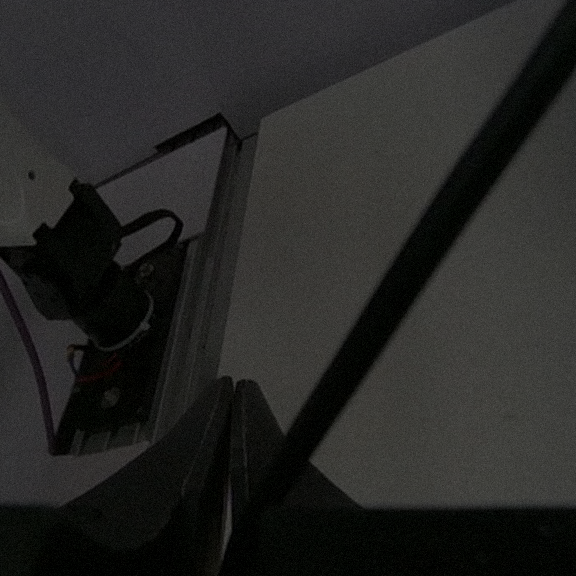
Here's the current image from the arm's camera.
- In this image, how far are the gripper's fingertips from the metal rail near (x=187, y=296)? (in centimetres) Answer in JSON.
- {"value_cm": 44.8}
